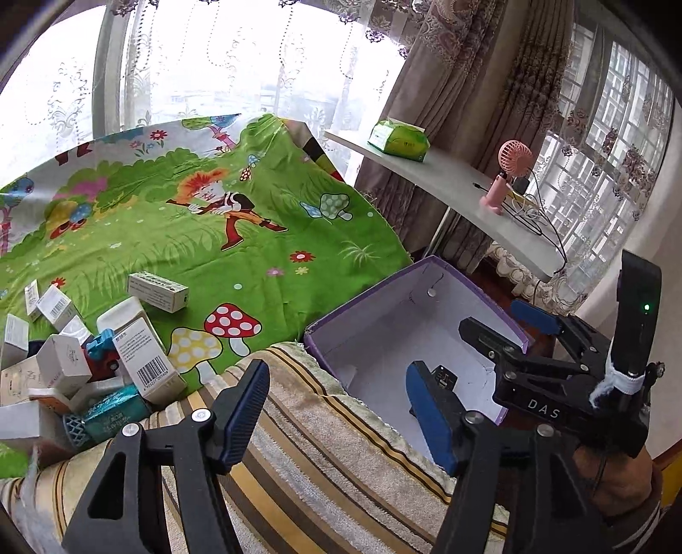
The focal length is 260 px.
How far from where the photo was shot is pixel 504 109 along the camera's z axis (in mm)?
885

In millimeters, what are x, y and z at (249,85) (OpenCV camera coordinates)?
(-240, -577, 522)

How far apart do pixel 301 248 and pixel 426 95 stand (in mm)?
824

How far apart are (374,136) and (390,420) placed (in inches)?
25.77

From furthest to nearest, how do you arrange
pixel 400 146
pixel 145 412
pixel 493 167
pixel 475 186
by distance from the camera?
pixel 493 167, pixel 475 186, pixel 400 146, pixel 145 412

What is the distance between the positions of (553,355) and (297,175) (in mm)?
1623

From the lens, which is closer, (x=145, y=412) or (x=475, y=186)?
(x=145, y=412)

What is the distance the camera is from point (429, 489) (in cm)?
12.6

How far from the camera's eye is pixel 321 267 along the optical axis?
36.5 cm

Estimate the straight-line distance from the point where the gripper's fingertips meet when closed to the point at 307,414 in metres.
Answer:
0.054

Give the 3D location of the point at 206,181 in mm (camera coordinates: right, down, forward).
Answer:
(-265, -233, 457)

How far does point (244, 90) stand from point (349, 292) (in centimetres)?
64.7

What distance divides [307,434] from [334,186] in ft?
1.332

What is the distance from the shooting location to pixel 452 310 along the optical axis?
467mm

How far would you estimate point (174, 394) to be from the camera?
0.192 meters

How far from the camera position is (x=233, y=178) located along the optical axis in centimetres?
46.8

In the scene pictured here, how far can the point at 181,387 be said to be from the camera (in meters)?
0.199

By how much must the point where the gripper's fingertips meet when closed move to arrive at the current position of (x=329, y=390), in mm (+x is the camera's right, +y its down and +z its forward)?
(-5, 40, 66)

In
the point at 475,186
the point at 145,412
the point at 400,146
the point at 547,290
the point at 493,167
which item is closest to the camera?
the point at 145,412

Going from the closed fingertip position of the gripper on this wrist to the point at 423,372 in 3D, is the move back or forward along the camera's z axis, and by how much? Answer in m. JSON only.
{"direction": "back", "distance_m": 0.028}

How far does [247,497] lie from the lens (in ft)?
0.333

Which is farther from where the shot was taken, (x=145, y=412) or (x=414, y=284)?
(x=414, y=284)

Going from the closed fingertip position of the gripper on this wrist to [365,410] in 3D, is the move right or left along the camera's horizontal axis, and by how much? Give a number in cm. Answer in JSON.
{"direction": "right", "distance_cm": 2.3}

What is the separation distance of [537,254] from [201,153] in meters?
0.768

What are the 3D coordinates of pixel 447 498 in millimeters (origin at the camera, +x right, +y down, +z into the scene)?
(73, 135, 123)

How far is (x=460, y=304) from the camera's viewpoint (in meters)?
0.450

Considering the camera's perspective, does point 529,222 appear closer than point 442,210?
Yes
